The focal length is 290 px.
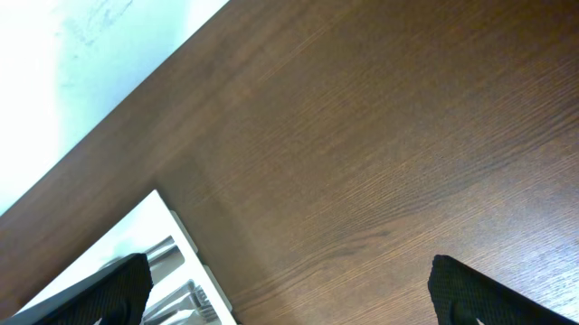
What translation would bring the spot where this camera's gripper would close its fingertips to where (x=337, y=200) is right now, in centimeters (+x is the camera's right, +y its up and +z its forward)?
(6.9, -1.9, 30.3)

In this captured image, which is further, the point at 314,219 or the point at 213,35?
the point at 213,35

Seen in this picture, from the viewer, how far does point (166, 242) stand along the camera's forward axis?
1.561ft

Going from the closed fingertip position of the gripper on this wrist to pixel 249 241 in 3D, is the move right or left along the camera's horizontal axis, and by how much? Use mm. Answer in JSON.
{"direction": "left", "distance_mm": 56}

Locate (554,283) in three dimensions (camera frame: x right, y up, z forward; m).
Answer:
(0.294, -0.135, 0.320)

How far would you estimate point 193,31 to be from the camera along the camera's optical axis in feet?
1.57

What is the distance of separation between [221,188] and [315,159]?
0.15 metres

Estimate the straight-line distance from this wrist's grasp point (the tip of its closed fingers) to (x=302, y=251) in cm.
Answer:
33.0

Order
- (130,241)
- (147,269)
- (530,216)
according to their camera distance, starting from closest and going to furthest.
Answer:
(147,269) → (530,216) → (130,241)

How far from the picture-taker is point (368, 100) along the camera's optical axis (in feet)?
1.28

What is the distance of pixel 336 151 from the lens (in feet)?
1.31

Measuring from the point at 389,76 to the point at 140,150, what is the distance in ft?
1.37

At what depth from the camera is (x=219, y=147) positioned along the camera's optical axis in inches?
18.07

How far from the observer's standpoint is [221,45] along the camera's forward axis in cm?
46.4

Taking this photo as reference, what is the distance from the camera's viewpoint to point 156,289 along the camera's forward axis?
0.48 meters

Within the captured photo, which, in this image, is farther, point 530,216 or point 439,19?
point 439,19

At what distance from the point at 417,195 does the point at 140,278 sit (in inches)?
13.66

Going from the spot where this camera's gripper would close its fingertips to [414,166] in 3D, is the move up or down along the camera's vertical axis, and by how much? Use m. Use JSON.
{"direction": "up", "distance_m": 0.028}

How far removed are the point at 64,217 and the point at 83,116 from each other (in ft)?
0.68

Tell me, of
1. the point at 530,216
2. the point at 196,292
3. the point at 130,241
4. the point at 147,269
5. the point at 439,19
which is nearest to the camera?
the point at 147,269

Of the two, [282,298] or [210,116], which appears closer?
[282,298]

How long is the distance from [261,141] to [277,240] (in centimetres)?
14.7

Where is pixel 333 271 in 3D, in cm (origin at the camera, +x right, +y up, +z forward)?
(6.3, -14.9, 39.6)

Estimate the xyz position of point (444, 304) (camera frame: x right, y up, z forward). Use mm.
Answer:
(47, -43, 86)

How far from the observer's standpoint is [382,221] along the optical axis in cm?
37.9

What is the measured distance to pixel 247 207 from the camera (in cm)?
44.0
